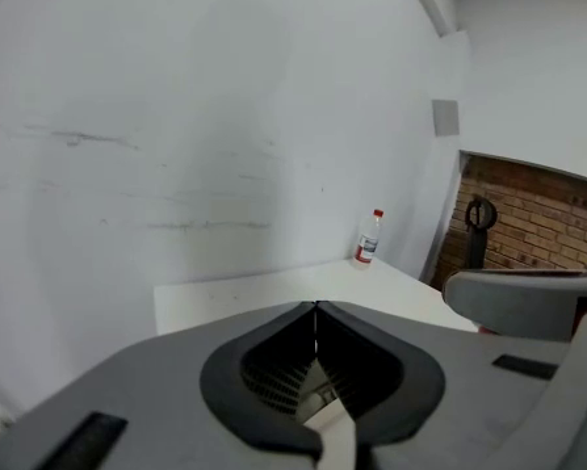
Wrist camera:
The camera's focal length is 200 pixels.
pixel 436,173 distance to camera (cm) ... 95.5
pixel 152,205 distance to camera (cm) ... 34.7
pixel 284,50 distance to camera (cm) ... 34.2
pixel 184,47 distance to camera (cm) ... 24.7
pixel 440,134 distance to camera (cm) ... 90.7
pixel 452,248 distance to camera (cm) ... 107.3
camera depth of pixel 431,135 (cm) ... 91.7
